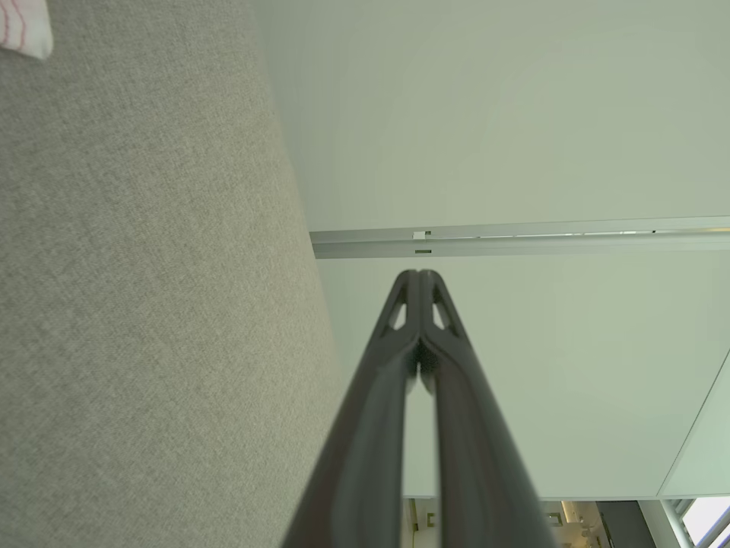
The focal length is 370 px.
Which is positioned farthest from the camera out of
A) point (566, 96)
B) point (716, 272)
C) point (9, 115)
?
point (716, 272)

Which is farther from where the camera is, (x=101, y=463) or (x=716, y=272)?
(x=716, y=272)

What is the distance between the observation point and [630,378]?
847mm

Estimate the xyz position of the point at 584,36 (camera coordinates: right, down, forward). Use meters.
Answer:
(0.325, -0.353, 0.501)

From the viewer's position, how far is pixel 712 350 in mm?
759

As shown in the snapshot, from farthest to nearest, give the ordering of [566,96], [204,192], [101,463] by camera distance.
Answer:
[566,96], [204,192], [101,463]

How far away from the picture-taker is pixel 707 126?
52.5 centimetres

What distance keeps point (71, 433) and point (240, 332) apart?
12.5 centimetres

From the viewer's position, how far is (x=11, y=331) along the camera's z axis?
0.446 feet

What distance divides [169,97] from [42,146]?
0.268ft

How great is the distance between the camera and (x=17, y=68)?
13.3cm

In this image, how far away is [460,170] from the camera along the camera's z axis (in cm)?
66.2

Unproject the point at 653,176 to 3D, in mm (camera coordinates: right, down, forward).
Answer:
(504, -170, 589)

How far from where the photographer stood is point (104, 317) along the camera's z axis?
0.562 ft

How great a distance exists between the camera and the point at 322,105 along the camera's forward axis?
645 mm

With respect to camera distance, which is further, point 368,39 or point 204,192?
point 368,39

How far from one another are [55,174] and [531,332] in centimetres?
86.0

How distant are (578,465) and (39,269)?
1337 millimetres

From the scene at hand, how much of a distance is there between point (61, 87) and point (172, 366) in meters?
0.14

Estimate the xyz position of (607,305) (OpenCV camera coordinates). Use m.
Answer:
(0.522, 0.069, 0.748)

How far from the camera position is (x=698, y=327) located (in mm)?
735

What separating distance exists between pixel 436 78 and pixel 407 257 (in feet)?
1.16
